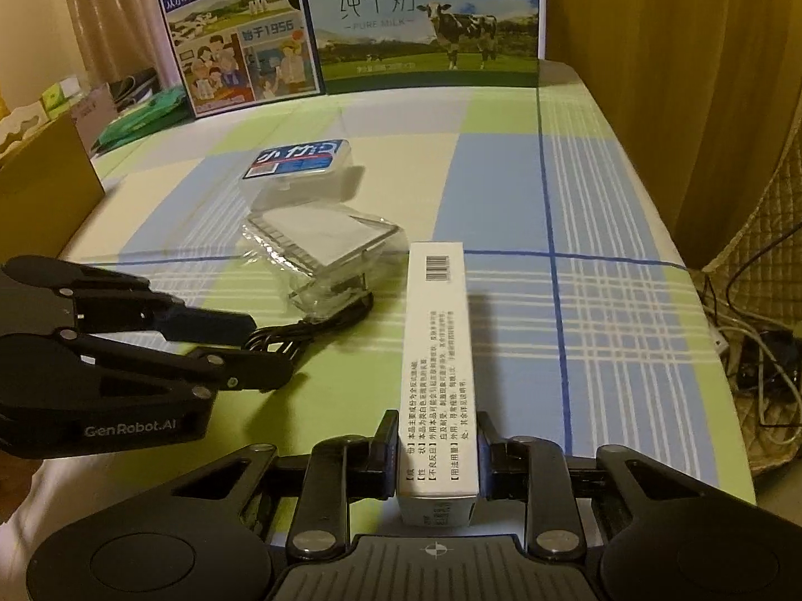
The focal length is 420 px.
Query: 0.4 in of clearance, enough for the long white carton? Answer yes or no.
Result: no
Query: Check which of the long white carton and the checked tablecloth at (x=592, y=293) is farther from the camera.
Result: the checked tablecloth
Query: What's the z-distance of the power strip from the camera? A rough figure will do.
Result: 19 in
